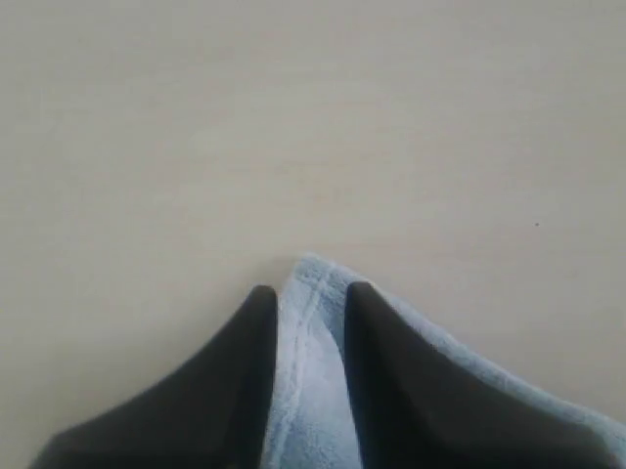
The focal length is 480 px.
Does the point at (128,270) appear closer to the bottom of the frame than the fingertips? no
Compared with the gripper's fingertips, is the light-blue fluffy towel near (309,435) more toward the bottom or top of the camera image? bottom
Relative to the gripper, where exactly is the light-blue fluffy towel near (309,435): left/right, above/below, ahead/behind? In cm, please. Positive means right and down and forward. [-0.3, 12.9, 9.8]
